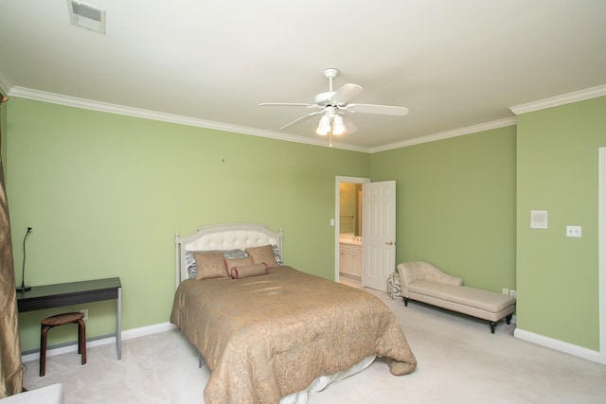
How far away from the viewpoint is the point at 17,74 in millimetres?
2705

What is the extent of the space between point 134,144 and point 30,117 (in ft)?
3.11

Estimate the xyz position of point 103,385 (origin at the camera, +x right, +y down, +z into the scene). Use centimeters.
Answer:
(-169, 156, 263)

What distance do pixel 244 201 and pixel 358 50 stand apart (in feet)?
9.11

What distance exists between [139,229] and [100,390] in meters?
1.69

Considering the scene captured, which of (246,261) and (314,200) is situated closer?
(246,261)

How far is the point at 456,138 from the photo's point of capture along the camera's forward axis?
15.3ft

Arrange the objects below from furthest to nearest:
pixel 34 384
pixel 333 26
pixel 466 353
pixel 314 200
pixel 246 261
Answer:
pixel 314 200 → pixel 246 261 → pixel 466 353 → pixel 34 384 → pixel 333 26

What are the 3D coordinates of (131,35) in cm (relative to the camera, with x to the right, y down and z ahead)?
(-115, -112, 208)

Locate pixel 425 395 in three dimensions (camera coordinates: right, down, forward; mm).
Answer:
(979, 1550, 2469)

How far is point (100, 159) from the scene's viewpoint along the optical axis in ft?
11.4

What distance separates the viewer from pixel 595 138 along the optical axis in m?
3.05

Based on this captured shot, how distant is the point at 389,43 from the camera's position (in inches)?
85.2

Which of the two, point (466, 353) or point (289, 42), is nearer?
point (289, 42)

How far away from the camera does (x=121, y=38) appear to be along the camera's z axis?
211 centimetres

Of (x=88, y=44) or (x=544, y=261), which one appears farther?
(x=544, y=261)

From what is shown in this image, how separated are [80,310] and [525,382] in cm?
438

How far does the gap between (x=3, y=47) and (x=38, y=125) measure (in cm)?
109

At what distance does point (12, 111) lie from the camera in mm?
3053

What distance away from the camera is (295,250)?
494 centimetres

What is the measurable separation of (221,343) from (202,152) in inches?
104

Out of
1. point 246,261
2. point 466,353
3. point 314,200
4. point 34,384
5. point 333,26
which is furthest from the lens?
point 314,200

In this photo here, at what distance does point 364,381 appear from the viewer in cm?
267
